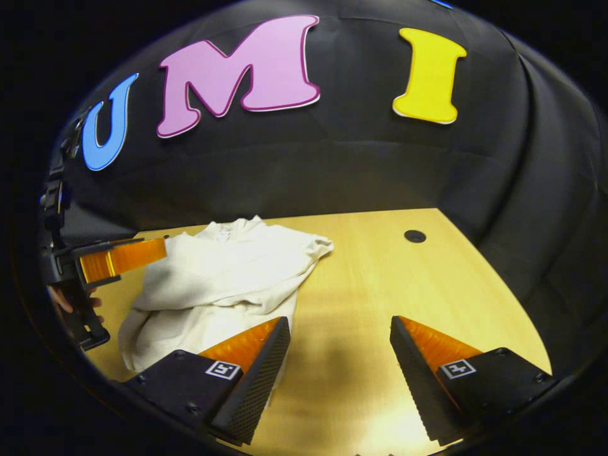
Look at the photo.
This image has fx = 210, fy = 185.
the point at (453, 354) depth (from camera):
6.5 cm
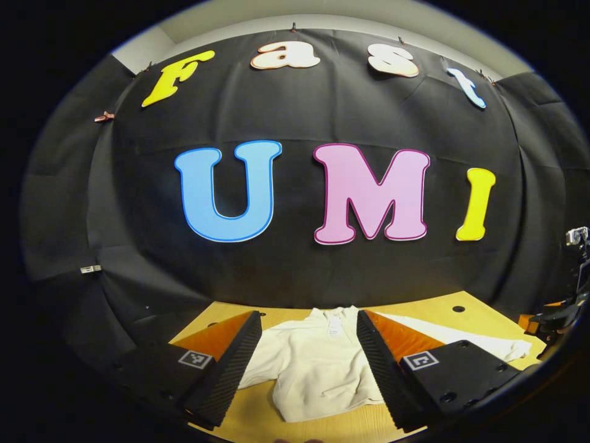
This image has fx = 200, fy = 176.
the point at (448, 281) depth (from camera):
50.0 cm
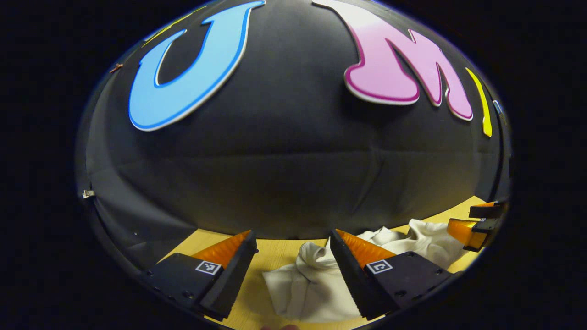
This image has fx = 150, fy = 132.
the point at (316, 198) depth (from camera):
22.1 cm
